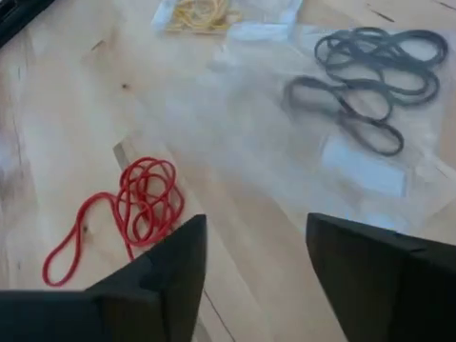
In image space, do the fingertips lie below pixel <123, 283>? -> No.
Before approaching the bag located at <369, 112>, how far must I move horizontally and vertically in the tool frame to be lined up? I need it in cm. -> Right 8.0 cm, up 2.2 cm.
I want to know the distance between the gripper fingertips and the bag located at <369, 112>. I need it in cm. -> 13.0 cm.
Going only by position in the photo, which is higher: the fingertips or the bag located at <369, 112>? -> The bag located at <369, 112>.
